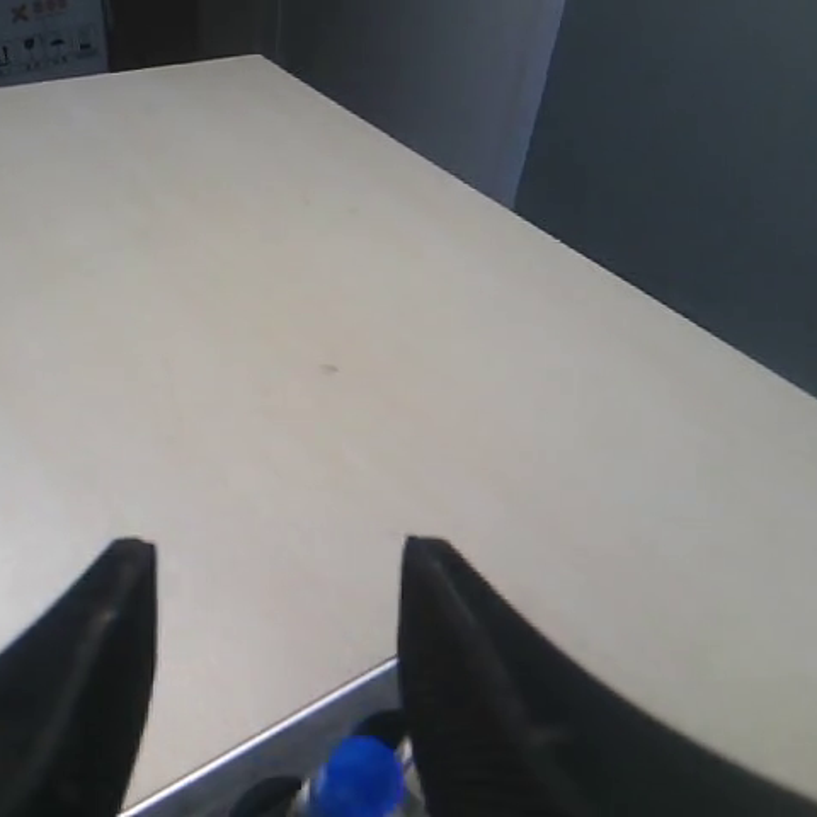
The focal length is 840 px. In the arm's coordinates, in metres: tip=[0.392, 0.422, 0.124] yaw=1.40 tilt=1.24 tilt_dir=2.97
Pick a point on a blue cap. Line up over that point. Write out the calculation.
Blue cap: at (361, 782)
Going straight down, the gripper lands at: (265, 786)
Error right in the picture ≈ 0.013 m
Error up in the picture ≈ -0.014 m
Picture right, in the arm's axes = (cos(yaw), sin(yaw)) = (cos(1.40), sin(1.40)) = (0.170, 0.985)
Picture up, in the arm's axes = (-sin(yaw), cos(yaw)) = (-0.985, 0.170)
Move = error right × picture right + error up × picture up = 0.013 × (0.170, 0.985) + (-0.014) × (-0.985, 0.170) = (0.016, 0.010) m
Goal = tip + move = (0.392, 0.422) + (0.016, 0.010) = (0.408, 0.432) m
Length of the move = √(0.016² + 0.010²) = 0.019 m
Lined up to begin with (within 0.02 m)? 0.019 < 0.02, so yes
